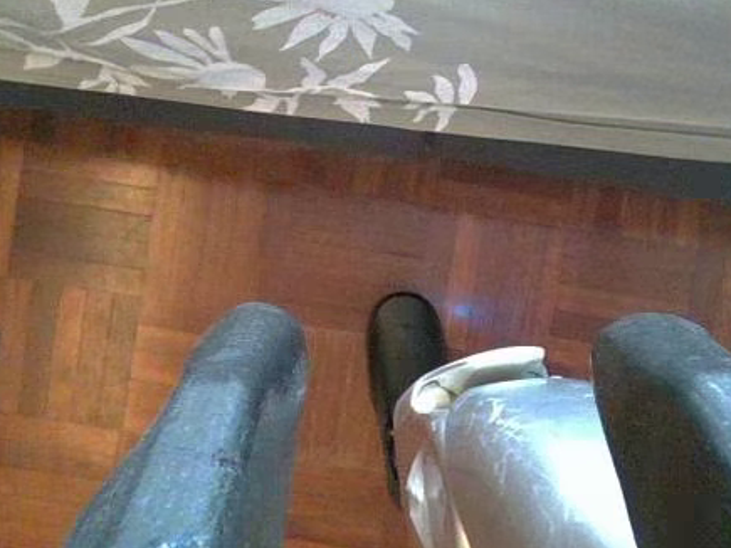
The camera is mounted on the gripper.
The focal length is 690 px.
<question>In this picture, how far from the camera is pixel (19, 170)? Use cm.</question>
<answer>66.9cm</answer>
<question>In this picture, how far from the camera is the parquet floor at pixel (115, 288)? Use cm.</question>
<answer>66.4cm</answer>
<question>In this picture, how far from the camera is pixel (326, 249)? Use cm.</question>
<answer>66.0cm</answer>
